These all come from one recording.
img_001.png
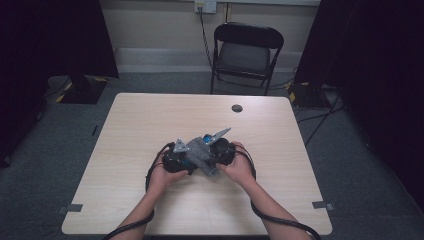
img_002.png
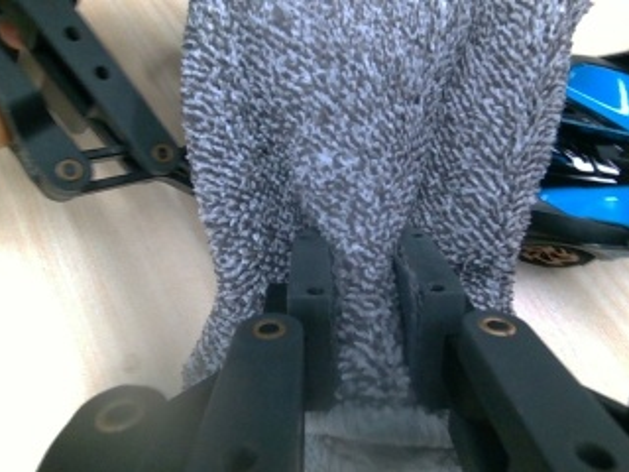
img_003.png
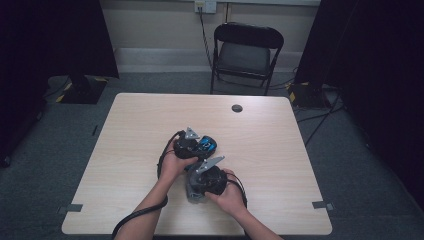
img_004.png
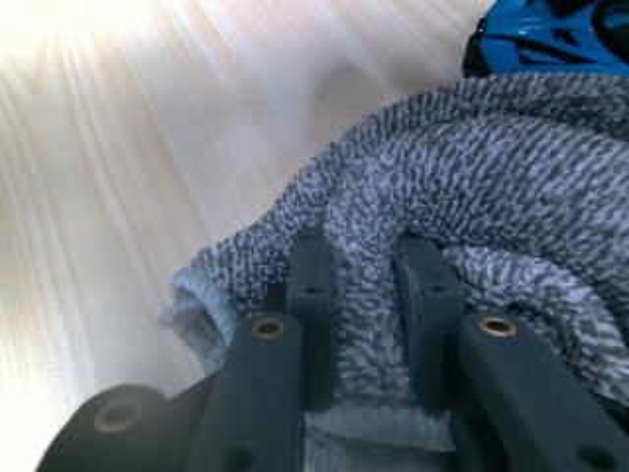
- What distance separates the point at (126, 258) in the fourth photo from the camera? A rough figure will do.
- about 14 cm
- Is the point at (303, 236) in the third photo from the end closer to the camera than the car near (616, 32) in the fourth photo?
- yes
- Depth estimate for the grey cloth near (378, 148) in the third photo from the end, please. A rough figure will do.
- about 9 cm
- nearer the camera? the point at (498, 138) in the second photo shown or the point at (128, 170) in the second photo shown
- the point at (498, 138) in the second photo shown
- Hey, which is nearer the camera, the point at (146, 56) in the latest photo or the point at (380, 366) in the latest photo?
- the point at (380, 366) in the latest photo
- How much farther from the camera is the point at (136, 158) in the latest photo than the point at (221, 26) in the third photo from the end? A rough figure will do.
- 7 cm
